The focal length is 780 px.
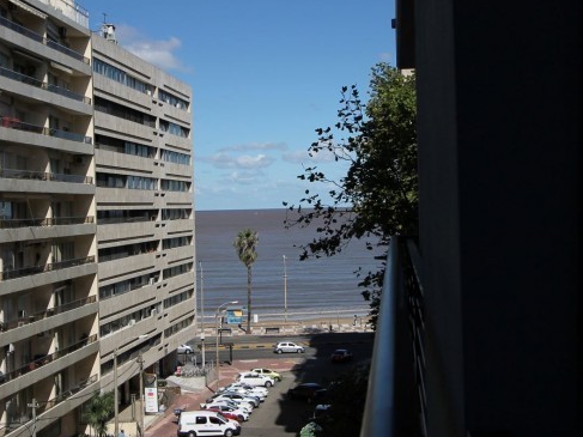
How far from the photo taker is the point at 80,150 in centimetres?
3465

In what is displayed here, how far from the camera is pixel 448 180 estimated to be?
1.71m

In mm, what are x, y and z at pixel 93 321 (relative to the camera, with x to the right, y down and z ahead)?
(-9055, 4720, 35998)

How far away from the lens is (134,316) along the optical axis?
41.4 metres

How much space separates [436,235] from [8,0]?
29.3 m

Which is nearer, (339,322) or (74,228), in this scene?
(74,228)

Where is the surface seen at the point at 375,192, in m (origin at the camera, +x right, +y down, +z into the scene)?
(1.79, -0.56, 16.69)

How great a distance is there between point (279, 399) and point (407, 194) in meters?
30.2

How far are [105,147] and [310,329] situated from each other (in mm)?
35465

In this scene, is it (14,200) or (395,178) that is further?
(14,200)

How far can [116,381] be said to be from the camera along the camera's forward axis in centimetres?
3680

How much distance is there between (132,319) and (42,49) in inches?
617

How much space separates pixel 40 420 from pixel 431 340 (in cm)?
3014

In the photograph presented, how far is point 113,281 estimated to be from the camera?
38.0m

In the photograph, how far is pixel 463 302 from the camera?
1.43 meters

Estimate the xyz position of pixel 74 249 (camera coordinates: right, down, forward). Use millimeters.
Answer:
(-9804, 1407, 35505)

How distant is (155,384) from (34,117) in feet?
56.8

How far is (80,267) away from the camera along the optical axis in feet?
113

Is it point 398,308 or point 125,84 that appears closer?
point 398,308

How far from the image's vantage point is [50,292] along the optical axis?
3224cm

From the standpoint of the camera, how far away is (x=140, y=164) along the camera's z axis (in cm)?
4246

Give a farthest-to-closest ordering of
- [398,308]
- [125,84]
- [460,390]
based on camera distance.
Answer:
[125,84]
[398,308]
[460,390]

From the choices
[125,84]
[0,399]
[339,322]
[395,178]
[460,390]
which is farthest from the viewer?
[339,322]
